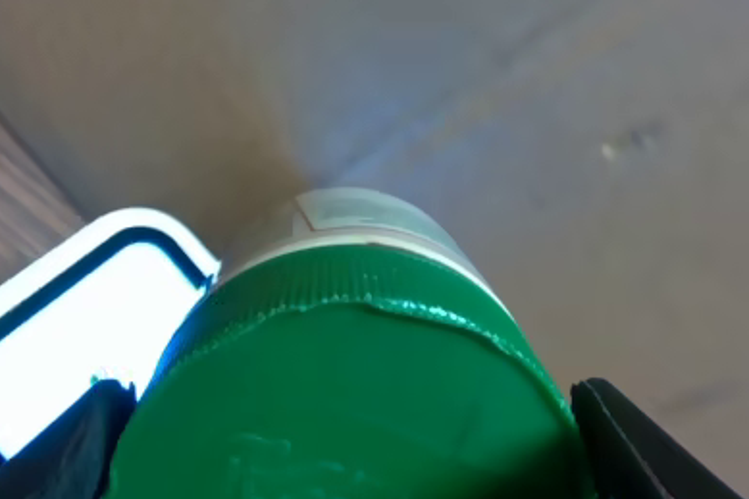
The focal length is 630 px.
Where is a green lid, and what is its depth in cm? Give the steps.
Position in the image: (351, 411)
Edge pixels: (148, 390), (554, 388)
Span in the image = √((554 - 148)² + (390 - 388)²) = 406 px
True span ≈ 5.0 cm
Depth = focal length · true span / span in the image = 630 · 5.0 / 406 = 7.8 cm
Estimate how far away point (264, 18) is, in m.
0.238
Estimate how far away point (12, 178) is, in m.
0.290
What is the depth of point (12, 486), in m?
0.062
